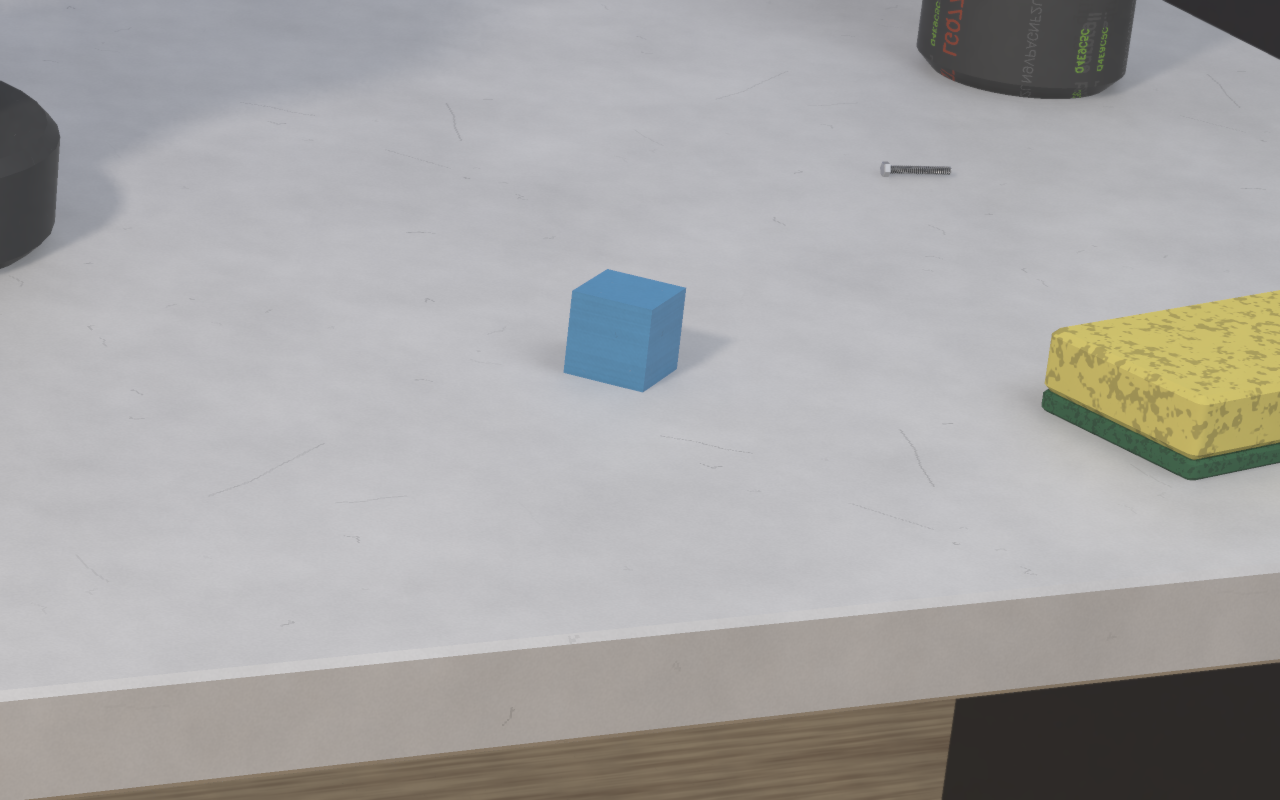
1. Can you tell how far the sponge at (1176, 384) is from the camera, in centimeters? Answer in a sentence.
That's 123 cm.
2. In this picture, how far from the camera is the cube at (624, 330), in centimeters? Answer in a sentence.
I'd estimate 125 cm.
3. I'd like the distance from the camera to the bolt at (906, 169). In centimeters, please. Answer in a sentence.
That's 148 cm.
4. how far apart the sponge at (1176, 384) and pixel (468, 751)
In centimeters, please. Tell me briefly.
Best guess: 26 cm.
